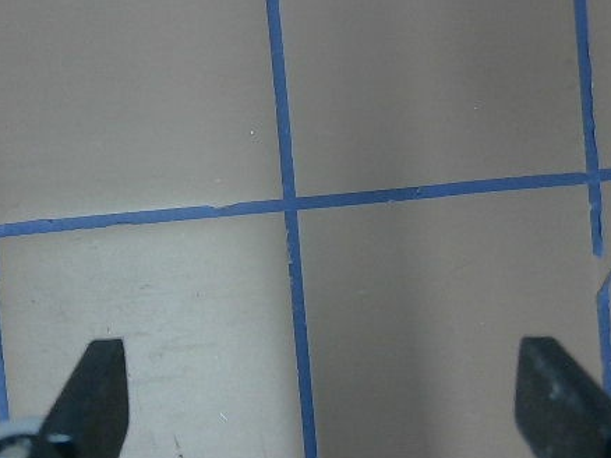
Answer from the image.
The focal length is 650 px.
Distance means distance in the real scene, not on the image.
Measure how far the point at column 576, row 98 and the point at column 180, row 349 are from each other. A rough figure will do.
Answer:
0.37 m.
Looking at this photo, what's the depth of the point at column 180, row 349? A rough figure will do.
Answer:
0.52 m.
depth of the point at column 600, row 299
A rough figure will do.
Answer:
0.53 m.
